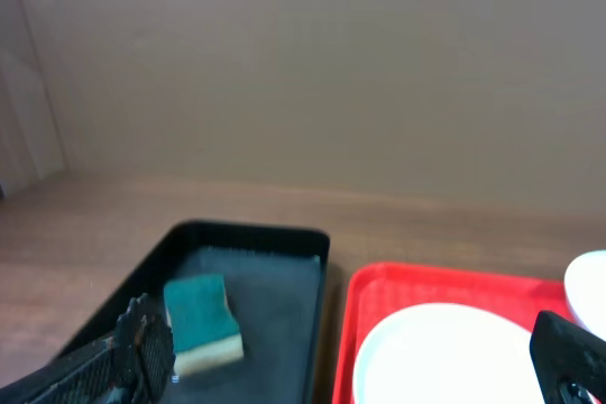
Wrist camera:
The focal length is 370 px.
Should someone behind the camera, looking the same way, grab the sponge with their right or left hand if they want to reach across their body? right
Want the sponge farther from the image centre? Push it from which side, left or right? right
